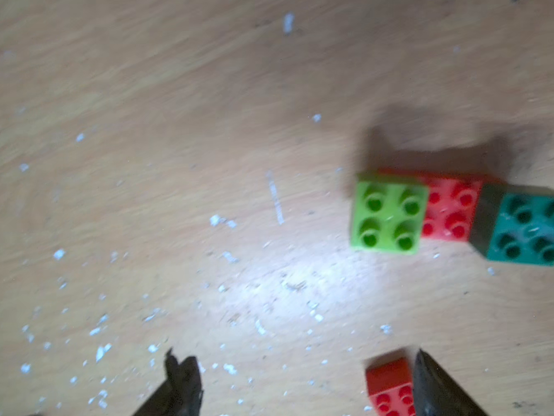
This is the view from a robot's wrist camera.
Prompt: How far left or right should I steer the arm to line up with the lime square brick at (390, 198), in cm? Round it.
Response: Estimate: 4 centimeters to the right.

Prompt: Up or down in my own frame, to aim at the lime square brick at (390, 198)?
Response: Up, as the camera sees it.

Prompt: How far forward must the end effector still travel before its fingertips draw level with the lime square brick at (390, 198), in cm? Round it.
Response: About 5 centimeters, forward only.

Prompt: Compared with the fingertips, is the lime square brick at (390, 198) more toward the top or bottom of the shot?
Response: The lime square brick at (390, 198) is closer to the top edge than the fingertips.

